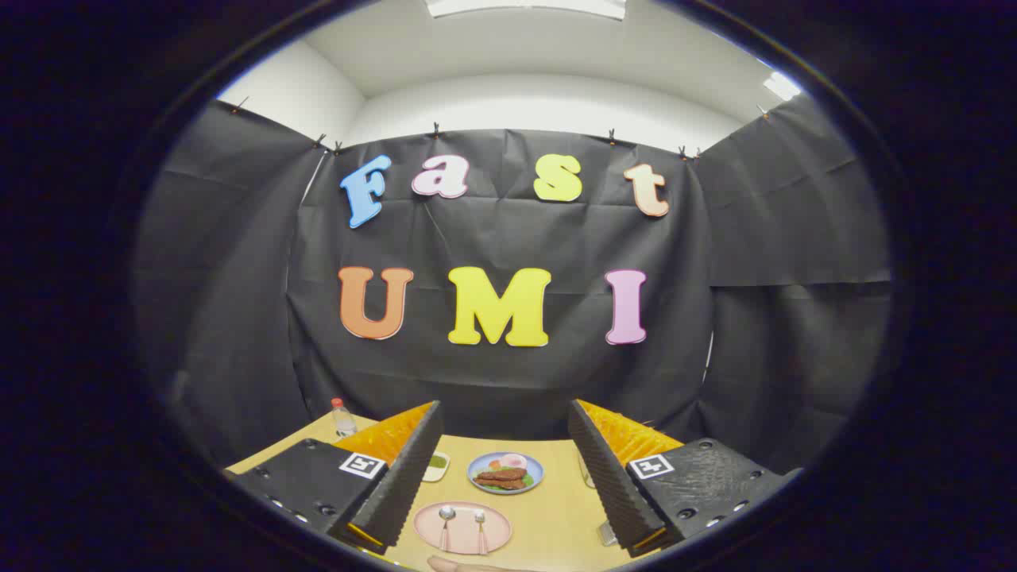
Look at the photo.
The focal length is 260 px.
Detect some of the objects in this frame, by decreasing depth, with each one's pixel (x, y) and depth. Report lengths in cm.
blue letter F: [367, 181], 103.3 cm
yellow letter M: [521, 303], 92.8 cm
orange letter U: [353, 280], 91.0 cm
small green food bowl: [439, 461], 56.0 cm
blue plate: [535, 469], 55.7 cm
plastic bottle: [346, 425], 47.8 cm

